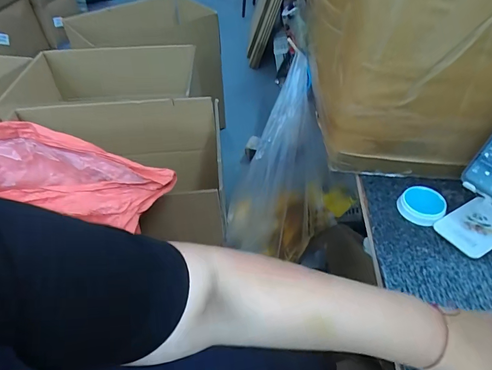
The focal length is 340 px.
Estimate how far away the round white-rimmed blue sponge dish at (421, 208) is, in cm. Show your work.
Endpoints: (396, 206), (447, 206)
Physical size ~ 7.2 cm
Apparent size = 447 - 396 = 51 px
Distance = focal length * physical size / apparent size = 340 * 7.2 / 51 = 48.0 cm
